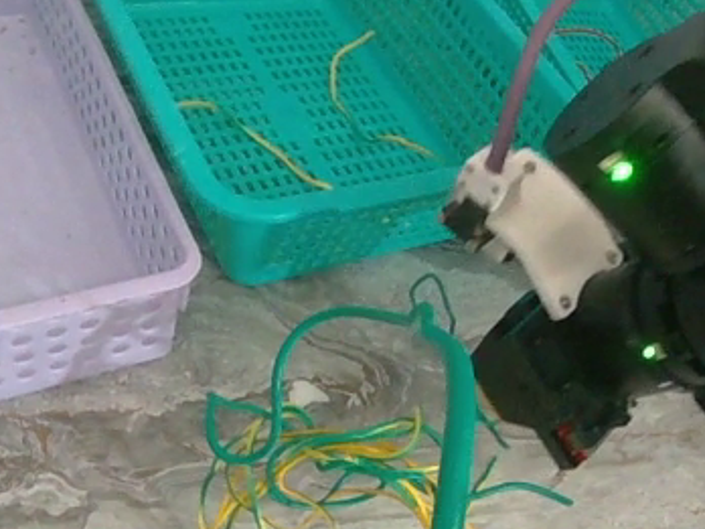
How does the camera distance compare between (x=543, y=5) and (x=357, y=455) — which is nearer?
(x=357, y=455)

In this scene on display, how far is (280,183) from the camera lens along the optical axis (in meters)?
0.538

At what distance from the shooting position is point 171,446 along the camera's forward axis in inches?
15.91

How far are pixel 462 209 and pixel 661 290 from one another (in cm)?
9.2

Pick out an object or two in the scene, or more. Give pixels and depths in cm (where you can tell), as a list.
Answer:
- teal basket (148, 3): 63.2 cm
- empty lavender basket (148, 248): 43.5 cm
- green cable (456, 438)

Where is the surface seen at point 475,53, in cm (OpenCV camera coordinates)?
(8.7, -14.9, 56.2)

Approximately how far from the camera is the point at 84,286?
17.82 inches

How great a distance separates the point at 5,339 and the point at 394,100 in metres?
0.365

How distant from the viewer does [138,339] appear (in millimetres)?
407

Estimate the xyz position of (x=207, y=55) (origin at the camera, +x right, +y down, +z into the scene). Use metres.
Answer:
(-0.107, -0.155, 0.609)

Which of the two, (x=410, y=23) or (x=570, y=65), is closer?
(x=570, y=65)

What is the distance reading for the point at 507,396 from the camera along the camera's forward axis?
1.183 ft

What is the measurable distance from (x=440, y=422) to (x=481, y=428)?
0.024m

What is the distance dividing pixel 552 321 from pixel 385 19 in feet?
1.248

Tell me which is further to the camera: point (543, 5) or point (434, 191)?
point (543, 5)

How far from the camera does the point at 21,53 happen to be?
1.857 feet

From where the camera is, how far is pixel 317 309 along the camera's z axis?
0.482 m

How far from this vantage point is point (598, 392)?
12.84 inches
